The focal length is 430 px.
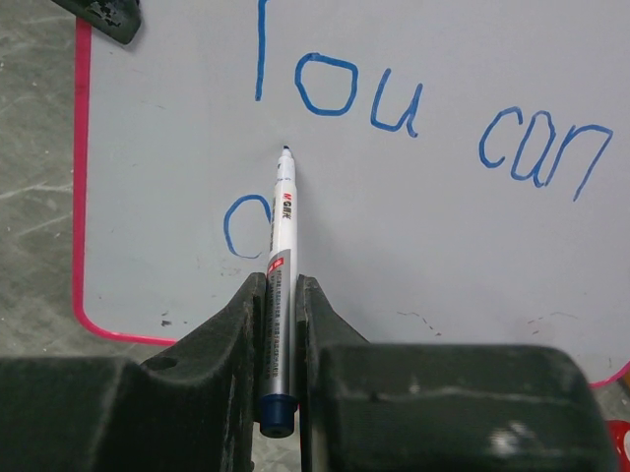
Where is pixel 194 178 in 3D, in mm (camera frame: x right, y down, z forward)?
(-60, -29, 210)

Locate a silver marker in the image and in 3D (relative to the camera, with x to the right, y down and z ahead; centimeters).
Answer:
(282, 236), at (-1.2, 0.0, 14.9)

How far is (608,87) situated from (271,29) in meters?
0.167

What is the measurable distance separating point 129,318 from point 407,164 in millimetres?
184

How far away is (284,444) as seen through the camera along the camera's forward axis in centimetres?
29.0

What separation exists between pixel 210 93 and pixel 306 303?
118mm

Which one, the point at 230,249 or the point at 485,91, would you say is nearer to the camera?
the point at 485,91

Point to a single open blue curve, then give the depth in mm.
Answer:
[226, 223], 227 mm

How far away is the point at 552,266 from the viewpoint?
0.915 ft

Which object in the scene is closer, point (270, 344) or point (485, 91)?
point (270, 344)

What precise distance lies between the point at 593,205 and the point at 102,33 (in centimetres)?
27.1

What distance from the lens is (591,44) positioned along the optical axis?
0.198 meters

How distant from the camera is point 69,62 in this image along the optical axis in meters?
0.331

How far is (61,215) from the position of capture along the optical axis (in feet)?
0.954

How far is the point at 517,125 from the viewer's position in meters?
0.218

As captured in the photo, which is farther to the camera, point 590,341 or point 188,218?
point 590,341

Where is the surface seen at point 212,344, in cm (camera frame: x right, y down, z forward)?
(-2.1, 2.2, 8.8)

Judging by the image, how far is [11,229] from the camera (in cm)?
27.7

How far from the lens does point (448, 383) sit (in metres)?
0.033
